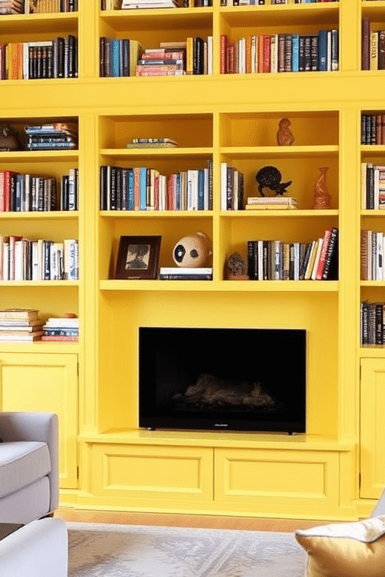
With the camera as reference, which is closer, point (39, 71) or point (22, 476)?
point (22, 476)

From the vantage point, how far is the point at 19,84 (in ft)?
19.5

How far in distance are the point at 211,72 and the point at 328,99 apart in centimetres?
62

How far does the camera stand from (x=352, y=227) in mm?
5586

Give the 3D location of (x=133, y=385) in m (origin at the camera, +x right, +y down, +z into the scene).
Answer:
(-0.32, 0.53, 6.13)

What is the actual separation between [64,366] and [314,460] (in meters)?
1.42

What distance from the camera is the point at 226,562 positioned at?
4716mm

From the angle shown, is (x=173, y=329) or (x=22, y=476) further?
(x=173, y=329)

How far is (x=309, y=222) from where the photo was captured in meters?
5.99

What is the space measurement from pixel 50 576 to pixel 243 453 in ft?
8.79

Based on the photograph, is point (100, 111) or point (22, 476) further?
point (100, 111)

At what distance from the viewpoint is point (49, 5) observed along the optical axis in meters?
6.01

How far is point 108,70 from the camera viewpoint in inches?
232

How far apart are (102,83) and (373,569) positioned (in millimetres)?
4032

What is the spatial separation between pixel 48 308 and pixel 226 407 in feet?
3.86

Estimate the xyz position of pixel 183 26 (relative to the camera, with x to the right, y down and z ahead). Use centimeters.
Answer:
(-5, -143, 609)

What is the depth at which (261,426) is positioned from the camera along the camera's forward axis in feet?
19.1

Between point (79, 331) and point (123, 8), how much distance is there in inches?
67.6

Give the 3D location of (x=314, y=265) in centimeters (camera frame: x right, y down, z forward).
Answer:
(63, -12, 569)

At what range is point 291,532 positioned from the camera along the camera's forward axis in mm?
5298

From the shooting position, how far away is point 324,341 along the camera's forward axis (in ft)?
19.4
